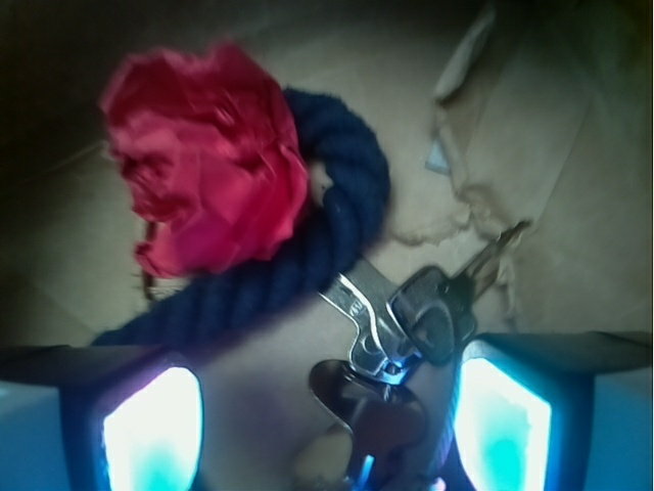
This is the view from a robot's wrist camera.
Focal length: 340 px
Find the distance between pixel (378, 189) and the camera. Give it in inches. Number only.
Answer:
4
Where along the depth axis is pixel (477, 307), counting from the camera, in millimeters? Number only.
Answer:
95
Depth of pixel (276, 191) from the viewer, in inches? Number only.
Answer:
3
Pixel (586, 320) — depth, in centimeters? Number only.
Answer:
9
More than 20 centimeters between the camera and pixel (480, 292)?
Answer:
No
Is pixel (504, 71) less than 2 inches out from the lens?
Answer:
No
